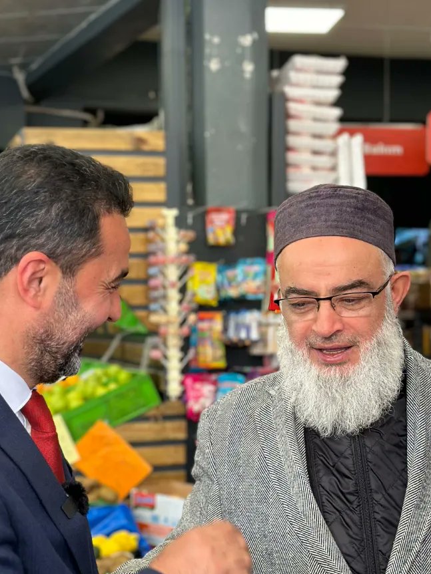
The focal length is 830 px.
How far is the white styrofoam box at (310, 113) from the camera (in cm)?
562.5
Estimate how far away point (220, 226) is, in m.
5.23
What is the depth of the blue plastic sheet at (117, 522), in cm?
387.3
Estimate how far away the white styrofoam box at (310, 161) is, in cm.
568.8
